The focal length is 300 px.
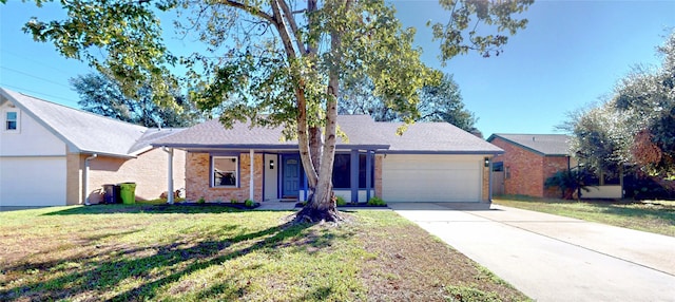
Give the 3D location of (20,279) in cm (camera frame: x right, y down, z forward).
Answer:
(-420, 170, 396)

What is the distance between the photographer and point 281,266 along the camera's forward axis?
4383mm

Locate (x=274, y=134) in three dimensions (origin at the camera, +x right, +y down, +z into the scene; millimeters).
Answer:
(-2748, -716, 13078)

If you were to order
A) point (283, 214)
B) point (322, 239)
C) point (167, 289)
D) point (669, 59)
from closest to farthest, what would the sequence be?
point (167, 289) < point (322, 239) < point (283, 214) < point (669, 59)

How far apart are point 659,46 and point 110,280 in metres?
19.5

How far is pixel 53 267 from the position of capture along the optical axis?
4.39 metres

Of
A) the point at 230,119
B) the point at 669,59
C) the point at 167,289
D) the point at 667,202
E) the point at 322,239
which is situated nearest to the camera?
the point at 167,289

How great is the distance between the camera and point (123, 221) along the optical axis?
8.18m

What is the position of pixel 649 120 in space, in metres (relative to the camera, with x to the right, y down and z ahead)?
(12.36, -1.19, 11.84)

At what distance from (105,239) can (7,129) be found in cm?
1174

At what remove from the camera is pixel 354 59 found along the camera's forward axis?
20.5 feet

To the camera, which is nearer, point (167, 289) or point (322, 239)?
point (167, 289)

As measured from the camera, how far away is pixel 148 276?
4023mm

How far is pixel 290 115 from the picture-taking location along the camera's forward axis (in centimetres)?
733

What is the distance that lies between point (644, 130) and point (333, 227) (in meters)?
13.7

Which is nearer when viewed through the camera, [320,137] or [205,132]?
[320,137]

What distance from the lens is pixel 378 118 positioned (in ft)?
98.2

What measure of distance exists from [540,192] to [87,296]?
65.8 ft

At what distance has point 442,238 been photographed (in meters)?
6.50

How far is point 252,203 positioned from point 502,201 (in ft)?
39.8

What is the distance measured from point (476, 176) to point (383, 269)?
11192mm

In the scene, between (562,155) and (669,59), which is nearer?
(669,59)

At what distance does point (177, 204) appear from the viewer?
11.8 m
